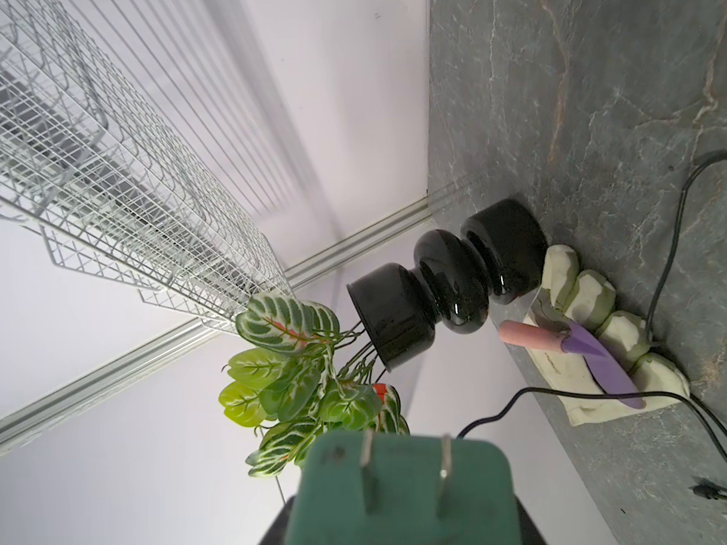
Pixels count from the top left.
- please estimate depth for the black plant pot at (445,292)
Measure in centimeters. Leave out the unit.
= 36.7
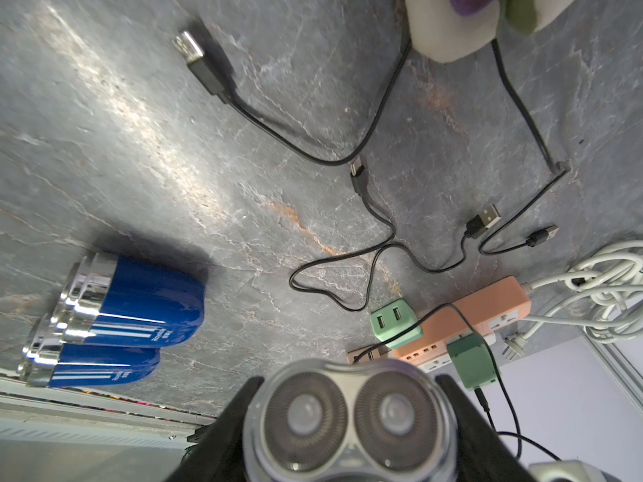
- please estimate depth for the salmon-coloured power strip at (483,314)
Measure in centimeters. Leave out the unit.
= 28.3
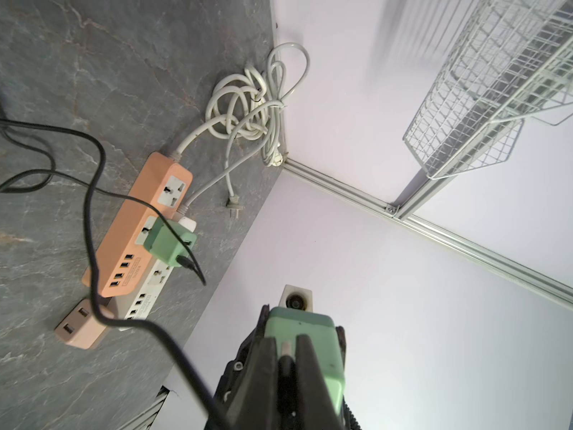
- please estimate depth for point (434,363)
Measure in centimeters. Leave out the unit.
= 67.8
